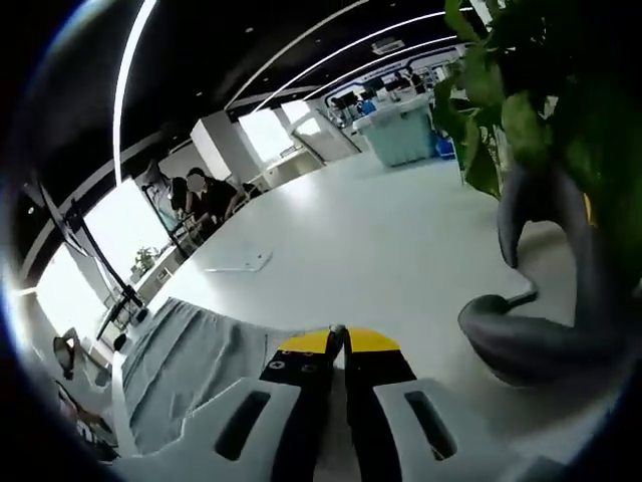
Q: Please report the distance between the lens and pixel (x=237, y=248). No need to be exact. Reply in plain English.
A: The camera's distance to pixel (x=237, y=248) comes out to 0.54 m.
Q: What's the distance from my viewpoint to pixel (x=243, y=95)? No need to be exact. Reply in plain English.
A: Relative to the camera, pixel (x=243, y=95) sits at a depth of 3.90 m.
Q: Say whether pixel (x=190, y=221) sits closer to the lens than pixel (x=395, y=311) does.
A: No
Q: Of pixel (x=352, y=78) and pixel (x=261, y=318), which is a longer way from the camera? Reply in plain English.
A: When pixel (x=352, y=78) and pixel (x=261, y=318) are compared by camera distance, the farther is pixel (x=352, y=78).
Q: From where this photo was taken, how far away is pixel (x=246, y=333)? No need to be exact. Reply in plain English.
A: Pixel (x=246, y=333) has a depth from the camera of 0.23 m.
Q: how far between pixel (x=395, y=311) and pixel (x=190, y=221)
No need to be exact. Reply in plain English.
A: The direct distance between pixel (x=395, y=311) and pixel (x=190, y=221) works out to 2.61 m.
